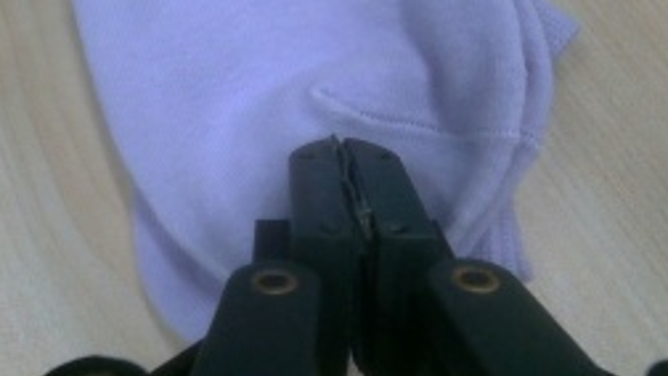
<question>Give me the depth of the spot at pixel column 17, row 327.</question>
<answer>The camera is 11.1 cm from the spot at pixel column 17, row 327.</answer>
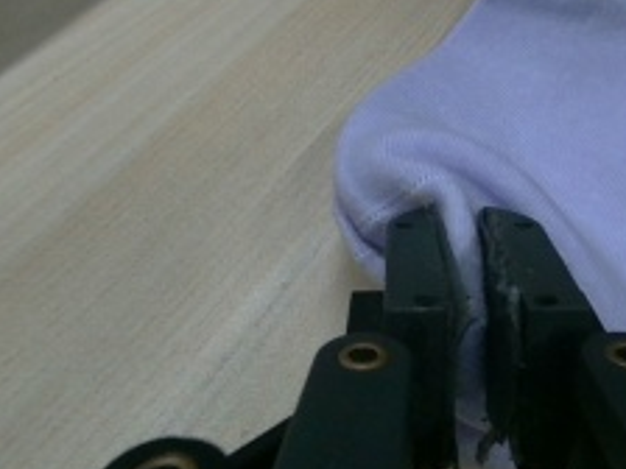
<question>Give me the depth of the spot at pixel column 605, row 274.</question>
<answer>The camera is 11.1 cm from the spot at pixel column 605, row 274.</answer>
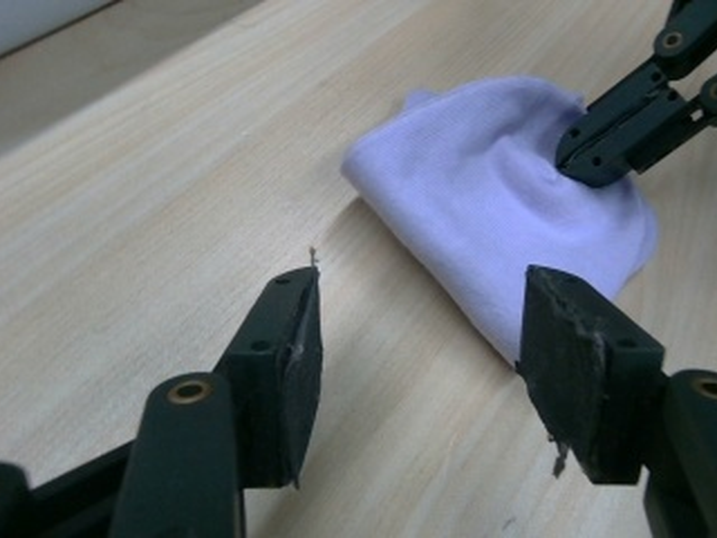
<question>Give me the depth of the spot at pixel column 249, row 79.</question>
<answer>The camera is 17.5 cm from the spot at pixel column 249, row 79.</answer>
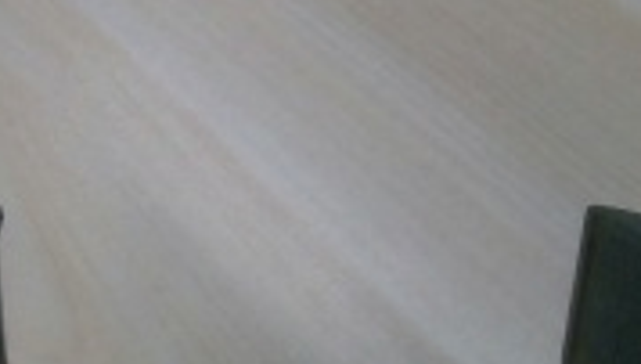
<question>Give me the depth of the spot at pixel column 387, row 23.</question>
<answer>The camera is 16.5 cm from the spot at pixel column 387, row 23.</answer>
